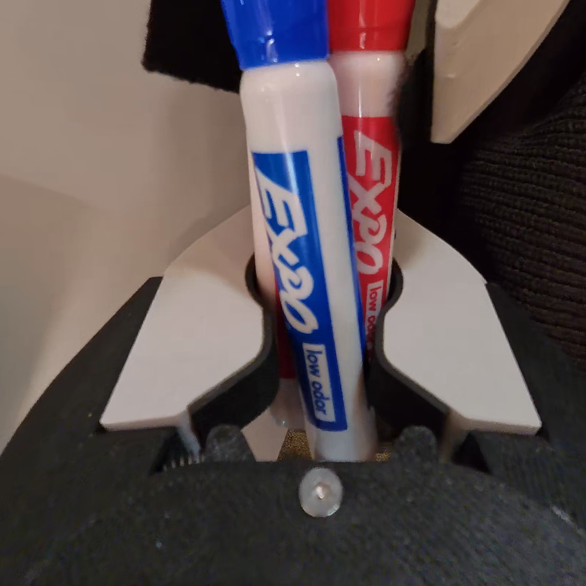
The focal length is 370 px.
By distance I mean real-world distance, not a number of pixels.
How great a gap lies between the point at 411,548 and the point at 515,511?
0.049 feet

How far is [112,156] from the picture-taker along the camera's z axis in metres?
0.139

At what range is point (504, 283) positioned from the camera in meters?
0.162

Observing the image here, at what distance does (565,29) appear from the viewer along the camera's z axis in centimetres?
16.1

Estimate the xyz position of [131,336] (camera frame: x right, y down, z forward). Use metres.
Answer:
(-0.033, 0.008, 0.083)

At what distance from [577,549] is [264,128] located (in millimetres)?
70

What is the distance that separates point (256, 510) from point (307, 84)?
2.36 inches

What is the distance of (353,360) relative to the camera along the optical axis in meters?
0.081

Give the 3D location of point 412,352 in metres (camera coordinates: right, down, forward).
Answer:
(0.024, 0.011, 0.075)

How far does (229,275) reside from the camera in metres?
0.097

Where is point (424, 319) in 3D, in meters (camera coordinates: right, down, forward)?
(0.030, 0.005, 0.082)

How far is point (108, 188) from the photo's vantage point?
0.143m

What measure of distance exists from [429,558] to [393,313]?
4.5 cm

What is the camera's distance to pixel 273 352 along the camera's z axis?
0.269 ft

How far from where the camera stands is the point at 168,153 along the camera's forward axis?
141mm

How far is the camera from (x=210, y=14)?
68 mm

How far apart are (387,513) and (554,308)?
14.3 centimetres
